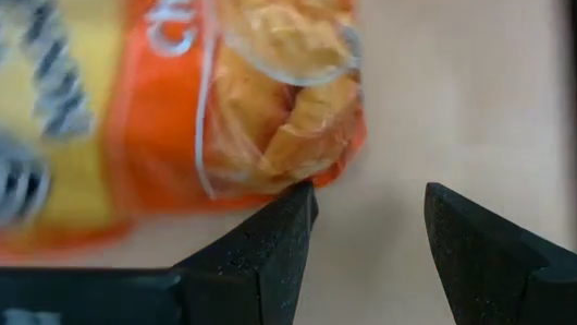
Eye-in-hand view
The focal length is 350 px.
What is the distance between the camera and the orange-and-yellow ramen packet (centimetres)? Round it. 9 cm
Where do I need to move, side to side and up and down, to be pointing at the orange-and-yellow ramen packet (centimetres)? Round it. Left by 6 cm and up by 3 cm
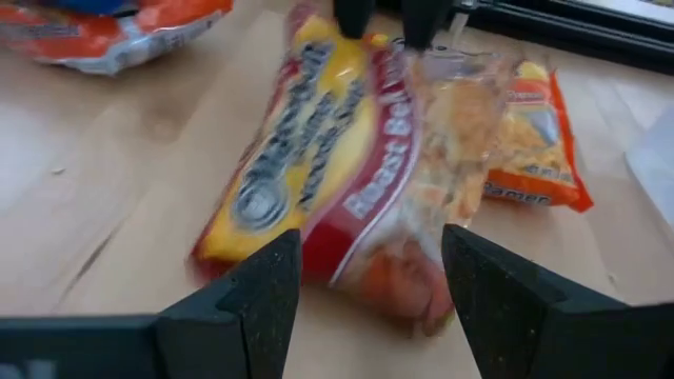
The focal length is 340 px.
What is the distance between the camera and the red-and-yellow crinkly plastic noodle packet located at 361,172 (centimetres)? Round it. 13 cm
